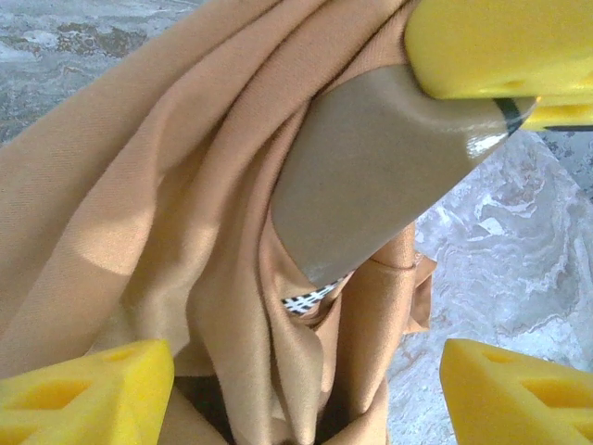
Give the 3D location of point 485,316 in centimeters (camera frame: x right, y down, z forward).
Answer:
(16.0, 8.1, 31.2)

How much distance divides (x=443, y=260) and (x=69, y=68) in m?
0.31

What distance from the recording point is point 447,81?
62 mm

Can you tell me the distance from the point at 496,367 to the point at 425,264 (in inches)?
8.23

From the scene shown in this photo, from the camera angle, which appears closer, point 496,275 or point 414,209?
point 414,209

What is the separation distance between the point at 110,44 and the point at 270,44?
22.7 centimetres

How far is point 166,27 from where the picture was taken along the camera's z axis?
0.28 m

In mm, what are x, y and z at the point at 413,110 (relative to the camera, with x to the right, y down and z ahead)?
(21, -21, 67)

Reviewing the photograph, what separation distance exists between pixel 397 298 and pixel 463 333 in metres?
0.20

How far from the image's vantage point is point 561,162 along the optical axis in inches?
19.77

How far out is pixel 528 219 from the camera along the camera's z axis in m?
0.41

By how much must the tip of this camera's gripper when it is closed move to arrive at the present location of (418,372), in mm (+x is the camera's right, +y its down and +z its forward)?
(82, 71, 165)

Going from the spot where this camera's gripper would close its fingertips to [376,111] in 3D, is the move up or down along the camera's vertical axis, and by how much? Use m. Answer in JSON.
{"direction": "up", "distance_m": 0.057}

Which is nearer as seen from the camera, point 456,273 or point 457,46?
point 457,46

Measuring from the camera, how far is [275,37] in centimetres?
7.7

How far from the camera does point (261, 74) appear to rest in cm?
7.9

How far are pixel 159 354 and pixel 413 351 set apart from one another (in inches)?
8.64

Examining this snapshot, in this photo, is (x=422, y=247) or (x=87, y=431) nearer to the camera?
(x=87, y=431)

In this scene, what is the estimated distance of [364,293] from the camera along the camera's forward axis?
13.4 cm

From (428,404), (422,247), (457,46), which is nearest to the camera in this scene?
(457,46)

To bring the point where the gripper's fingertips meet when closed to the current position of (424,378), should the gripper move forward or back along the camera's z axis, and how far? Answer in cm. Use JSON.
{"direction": "forward", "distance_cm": 16.5}

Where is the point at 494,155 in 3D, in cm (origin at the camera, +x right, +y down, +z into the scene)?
(22.7, -8.0, 42.5)

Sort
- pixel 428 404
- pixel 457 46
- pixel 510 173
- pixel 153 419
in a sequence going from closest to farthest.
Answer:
pixel 457 46, pixel 153 419, pixel 428 404, pixel 510 173

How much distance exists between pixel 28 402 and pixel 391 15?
0.10 metres

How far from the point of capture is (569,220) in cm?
44.7

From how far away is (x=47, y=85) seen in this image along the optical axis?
0.711 ft

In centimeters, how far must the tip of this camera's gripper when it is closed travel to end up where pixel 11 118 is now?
21.6
